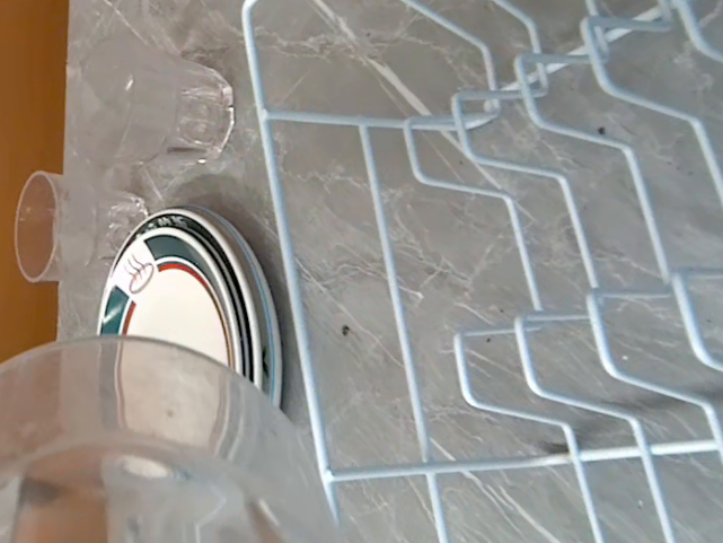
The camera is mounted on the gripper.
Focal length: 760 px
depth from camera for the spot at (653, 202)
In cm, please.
approximately 35.4 cm
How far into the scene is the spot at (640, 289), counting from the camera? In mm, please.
approximately 357 mm
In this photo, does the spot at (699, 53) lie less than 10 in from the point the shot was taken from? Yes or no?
no
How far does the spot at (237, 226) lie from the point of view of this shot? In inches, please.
approximately 20.8 in
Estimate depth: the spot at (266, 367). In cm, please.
approximately 46.5 cm
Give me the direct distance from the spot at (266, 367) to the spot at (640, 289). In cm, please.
approximately 20.1 cm
